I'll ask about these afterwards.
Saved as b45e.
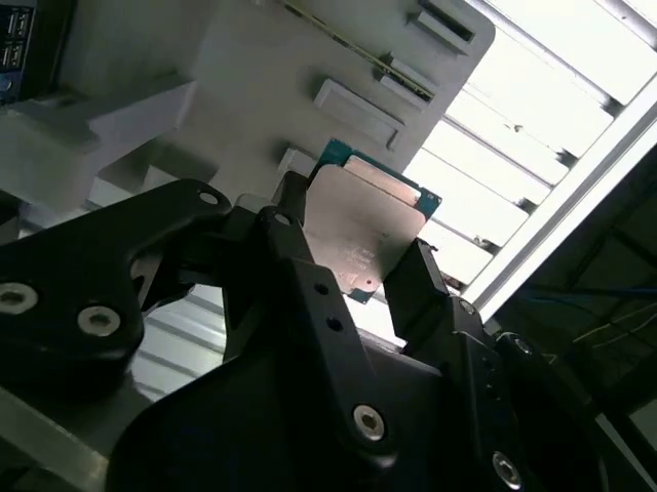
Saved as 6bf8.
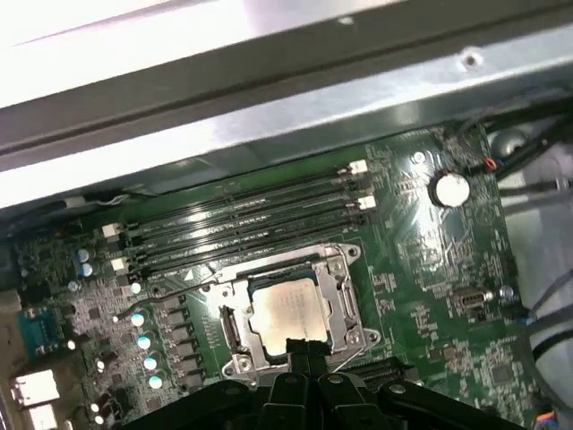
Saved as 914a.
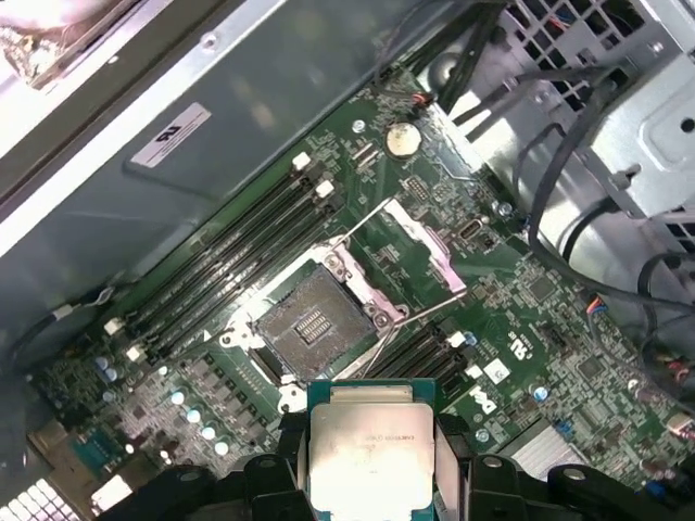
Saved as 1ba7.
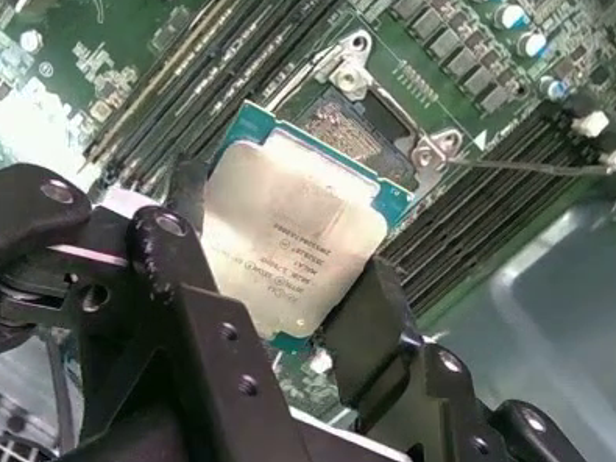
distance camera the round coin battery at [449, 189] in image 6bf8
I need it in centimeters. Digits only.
21.4
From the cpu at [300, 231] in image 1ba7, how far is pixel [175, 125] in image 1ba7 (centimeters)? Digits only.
12.4
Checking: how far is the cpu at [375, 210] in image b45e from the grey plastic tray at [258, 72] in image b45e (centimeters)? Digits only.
15.0
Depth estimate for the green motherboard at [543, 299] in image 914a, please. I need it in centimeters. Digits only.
26.4
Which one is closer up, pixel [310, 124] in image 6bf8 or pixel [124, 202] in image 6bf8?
pixel [310, 124] in image 6bf8
